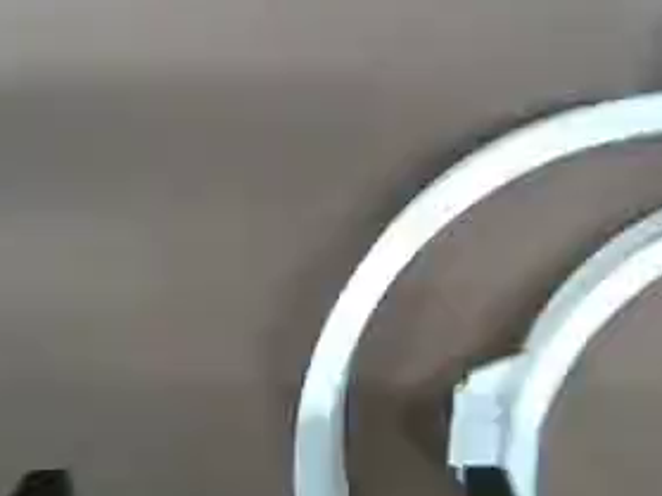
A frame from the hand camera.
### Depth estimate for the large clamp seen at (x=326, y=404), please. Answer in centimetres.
~19.7 cm

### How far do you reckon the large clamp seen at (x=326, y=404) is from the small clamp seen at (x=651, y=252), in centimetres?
~7.3 cm

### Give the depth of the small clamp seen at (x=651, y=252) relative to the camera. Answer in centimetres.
~17.8 cm

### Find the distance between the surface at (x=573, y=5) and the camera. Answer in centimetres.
~18.7 cm

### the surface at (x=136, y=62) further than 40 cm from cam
no

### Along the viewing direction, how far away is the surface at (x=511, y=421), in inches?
~7.3 in

